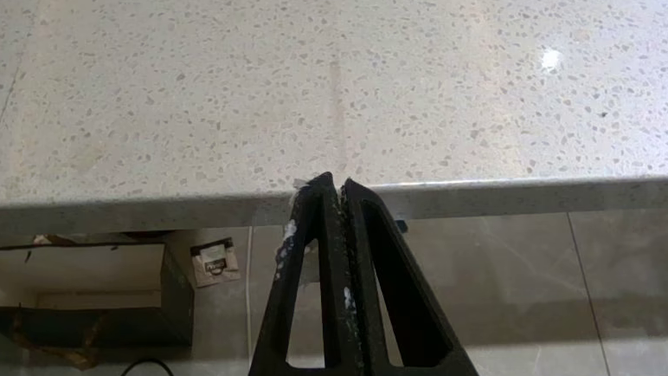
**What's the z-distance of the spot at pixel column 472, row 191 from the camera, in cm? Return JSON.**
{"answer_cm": 29.3}

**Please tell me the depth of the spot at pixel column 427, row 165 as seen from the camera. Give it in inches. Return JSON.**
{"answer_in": 11.5}

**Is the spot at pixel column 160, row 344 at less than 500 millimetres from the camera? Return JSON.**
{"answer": false}

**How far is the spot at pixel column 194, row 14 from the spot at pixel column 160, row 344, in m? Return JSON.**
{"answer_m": 0.874}

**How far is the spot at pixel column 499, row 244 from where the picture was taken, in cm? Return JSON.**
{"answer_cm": 122.9}

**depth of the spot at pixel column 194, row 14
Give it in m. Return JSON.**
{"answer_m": 0.333}

